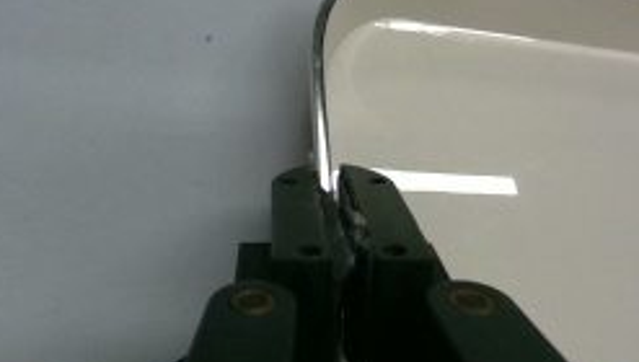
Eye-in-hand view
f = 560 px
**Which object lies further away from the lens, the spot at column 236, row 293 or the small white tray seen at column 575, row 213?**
Looking at the spot at column 236, row 293 and the small white tray seen at column 575, row 213, the one further back is the small white tray seen at column 575, row 213.

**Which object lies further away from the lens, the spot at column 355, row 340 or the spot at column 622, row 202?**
Looking at the spot at column 355, row 340 and the spot at column 622, row 202, the one further back is the spot at column 622, row 202.

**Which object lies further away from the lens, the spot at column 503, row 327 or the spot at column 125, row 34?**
Looking at the spot at column 503, row 327 and the spot at column 125, row 34, the one further back is the spot at column 125, row 34.

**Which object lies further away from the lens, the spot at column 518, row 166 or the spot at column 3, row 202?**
Looking at the spot at column 518, row 166 and the spot at column 3, row 202, the one further back is the spot at column 518, row 166.

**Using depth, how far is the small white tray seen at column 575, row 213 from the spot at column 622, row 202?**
The small white tray seen at column 575, row 213 and the spot at column 622, row 202 are 1.8 cm apart.

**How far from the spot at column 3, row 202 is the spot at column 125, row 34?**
The straight-line distance between the spot at column 125, row 34 and the spot at column 3, row 202 is 4.2 cm.

